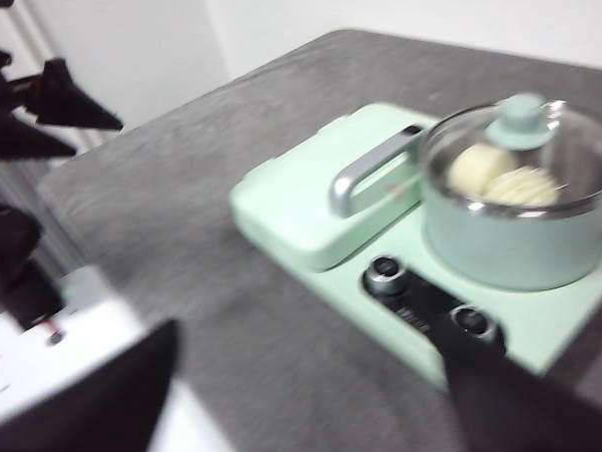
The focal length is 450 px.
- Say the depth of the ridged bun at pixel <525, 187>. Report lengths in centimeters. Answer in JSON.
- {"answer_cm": 36.1}
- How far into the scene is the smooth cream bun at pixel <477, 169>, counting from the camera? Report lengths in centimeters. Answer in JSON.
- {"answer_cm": 38.8}
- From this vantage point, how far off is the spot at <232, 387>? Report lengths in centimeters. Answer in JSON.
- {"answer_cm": 42.0}
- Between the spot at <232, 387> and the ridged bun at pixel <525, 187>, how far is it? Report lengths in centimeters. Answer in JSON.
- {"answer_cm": 31.0}
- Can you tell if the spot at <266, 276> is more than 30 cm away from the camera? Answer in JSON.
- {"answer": true}
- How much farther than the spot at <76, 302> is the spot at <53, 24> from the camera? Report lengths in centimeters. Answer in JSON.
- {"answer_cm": 72.9}
